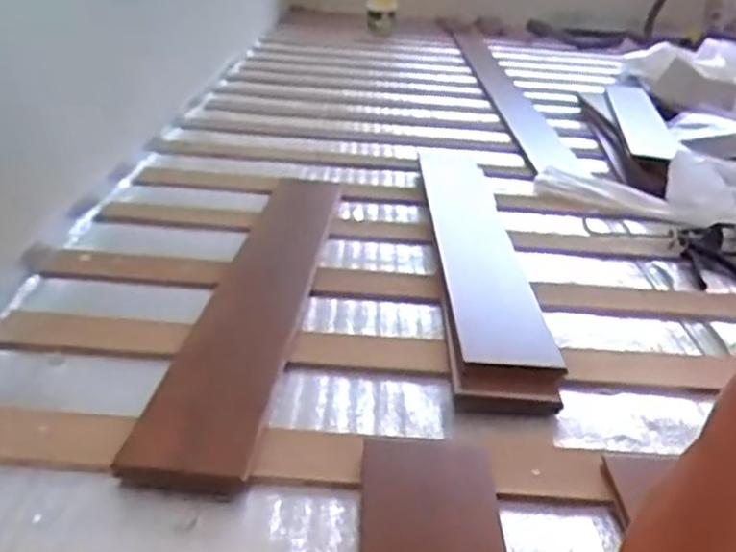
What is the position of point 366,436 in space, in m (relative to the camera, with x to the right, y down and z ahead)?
(-0.002, 0.172, 0.815)

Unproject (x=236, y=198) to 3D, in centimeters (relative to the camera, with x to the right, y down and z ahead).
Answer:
(-25.9, -15.3, 149.1)

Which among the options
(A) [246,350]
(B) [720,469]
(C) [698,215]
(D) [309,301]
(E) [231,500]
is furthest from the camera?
(C) [698,215]

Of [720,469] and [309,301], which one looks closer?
[720,469]

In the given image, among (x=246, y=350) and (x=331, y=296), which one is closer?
(x=246, y=350)

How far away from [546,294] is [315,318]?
14.84 inches

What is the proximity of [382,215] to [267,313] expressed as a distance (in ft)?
1.50

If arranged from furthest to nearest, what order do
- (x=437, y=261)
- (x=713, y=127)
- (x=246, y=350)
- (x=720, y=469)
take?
(x=713, y=127)
(x=437, y=261)
(x=246, y=350)
(x=720, y=469)

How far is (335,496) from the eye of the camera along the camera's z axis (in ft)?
2.42

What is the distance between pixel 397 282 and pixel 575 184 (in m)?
0.69

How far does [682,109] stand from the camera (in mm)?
2706

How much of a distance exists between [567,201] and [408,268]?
0.55 meters

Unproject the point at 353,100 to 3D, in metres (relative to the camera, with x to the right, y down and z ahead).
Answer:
(-0.051, -0.600, 2.589)

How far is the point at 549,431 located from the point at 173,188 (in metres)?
1.01

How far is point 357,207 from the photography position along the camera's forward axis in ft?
5.03

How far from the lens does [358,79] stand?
9.397 feet

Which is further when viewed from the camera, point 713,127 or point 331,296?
point 713,127

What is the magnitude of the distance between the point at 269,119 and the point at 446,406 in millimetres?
1570

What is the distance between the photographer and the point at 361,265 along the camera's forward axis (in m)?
1.27

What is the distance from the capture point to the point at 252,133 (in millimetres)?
2122

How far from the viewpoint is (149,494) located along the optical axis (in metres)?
0.71

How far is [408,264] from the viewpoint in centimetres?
128.7

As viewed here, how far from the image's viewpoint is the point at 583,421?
881 mm
